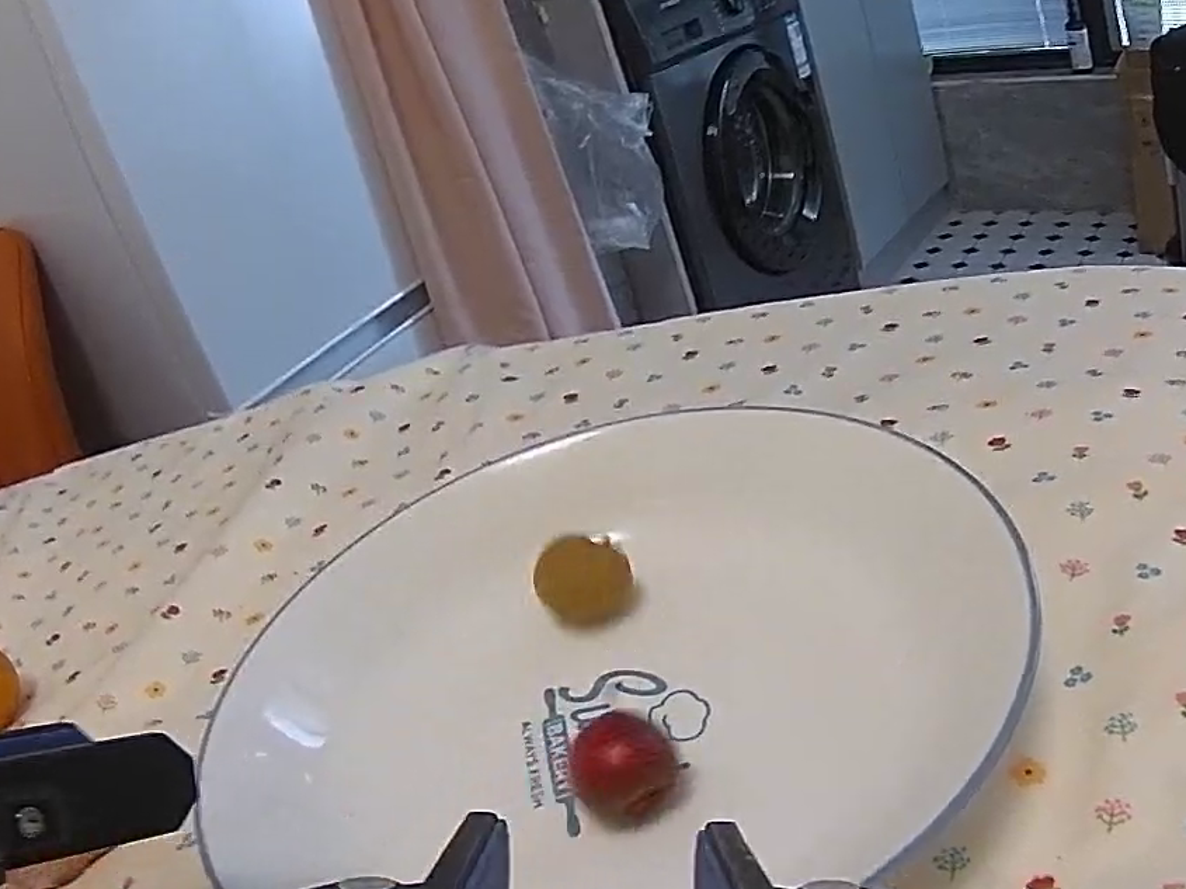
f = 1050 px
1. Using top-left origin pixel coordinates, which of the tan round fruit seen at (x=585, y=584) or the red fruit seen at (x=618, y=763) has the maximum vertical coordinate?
the red fruit
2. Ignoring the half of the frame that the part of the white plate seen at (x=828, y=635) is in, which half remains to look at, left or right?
left
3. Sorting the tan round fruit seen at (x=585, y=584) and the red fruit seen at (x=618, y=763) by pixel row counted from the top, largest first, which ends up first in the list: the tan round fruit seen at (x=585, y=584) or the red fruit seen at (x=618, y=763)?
the red fruit
